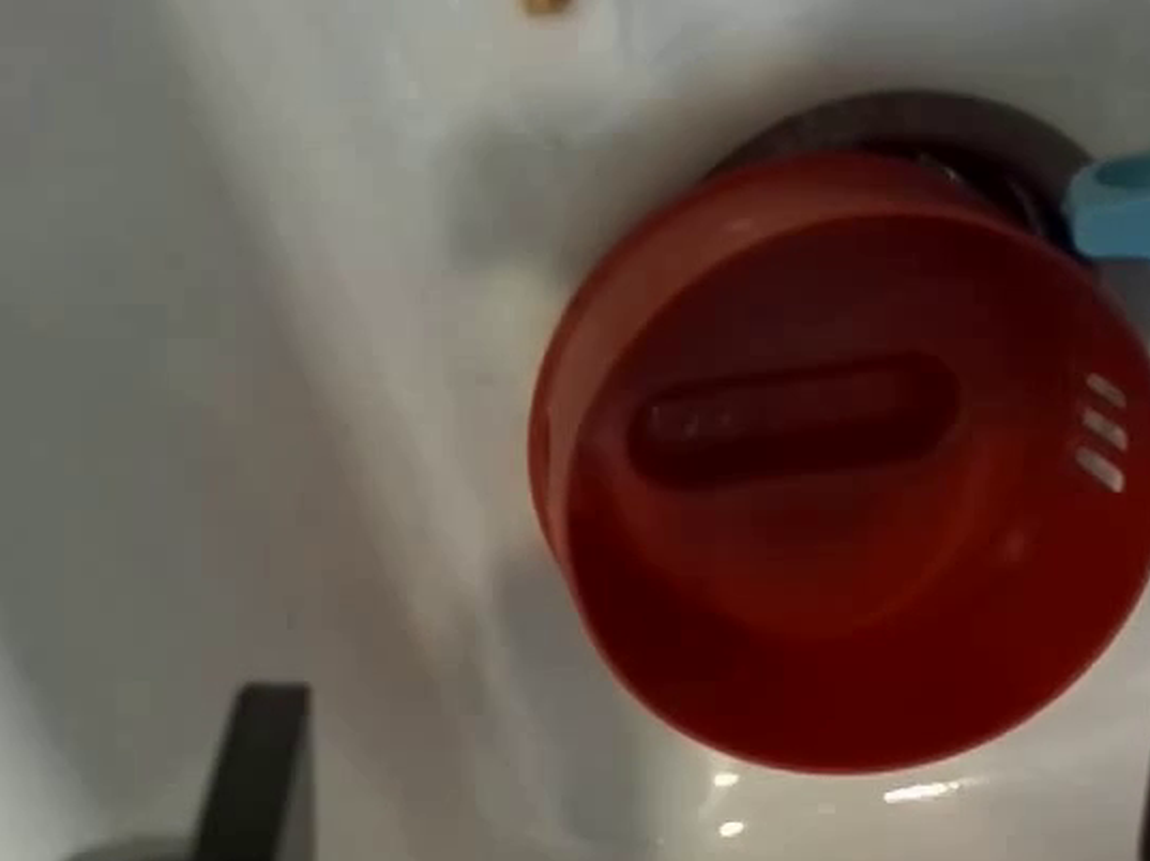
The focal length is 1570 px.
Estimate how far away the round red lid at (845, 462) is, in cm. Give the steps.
Physical size ≈ 13.0 cm
Edges: (663, 210), (1029, 717)
Apparent size = √((1029 − 663)² + (717 − 210)²) = 625 px
Distance from the camera = focal length × physical size / apparent size = 1570 × 13.0 / 625 = 32.7 cm
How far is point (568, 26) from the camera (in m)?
0.318
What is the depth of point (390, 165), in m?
0.337
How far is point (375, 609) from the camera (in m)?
0.362
